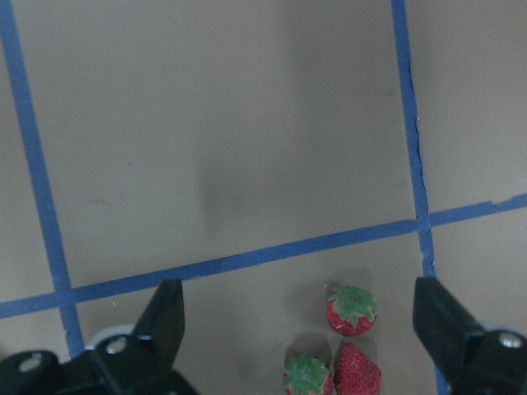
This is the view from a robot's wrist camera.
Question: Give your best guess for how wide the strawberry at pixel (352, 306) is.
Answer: 3.1 centimetres

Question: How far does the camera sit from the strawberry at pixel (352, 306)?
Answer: 23.8 centimetres

